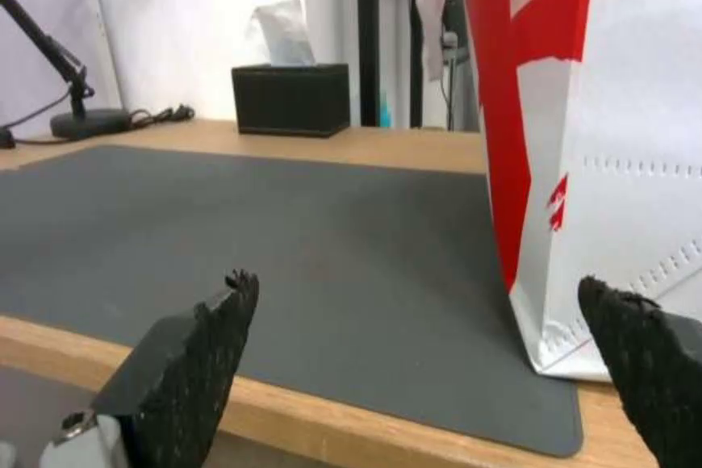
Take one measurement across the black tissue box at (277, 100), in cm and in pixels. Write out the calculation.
Physical size ≈ 22.9 cm
Edges: (235, 101), (349, 100)
Apparent size = √((349 - 235)² + (101 - 100)²) = 114 px
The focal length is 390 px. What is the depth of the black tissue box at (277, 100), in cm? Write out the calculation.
Depth = focal length × physical size / apparent size = 390 × 22.9 / 114 = 78.3 cm
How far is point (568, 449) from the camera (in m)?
0.199
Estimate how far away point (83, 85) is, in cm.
83.8
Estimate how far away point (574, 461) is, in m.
0.194
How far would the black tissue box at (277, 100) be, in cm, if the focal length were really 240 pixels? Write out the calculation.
Depth = focal length × physical size / apparent size = 240 × 22.9 / 114 = 48.2 cm
